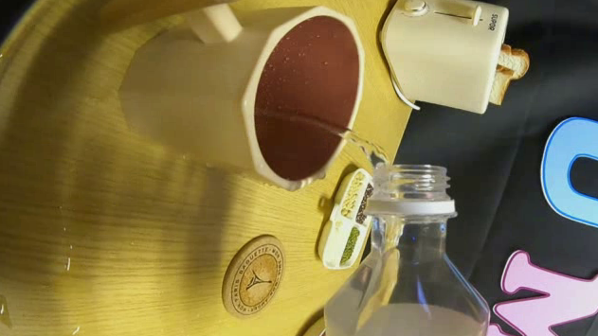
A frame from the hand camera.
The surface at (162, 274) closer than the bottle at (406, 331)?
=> no
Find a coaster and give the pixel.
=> (253, 275)
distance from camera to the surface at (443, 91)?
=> 445 mm
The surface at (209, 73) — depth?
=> 91 mm
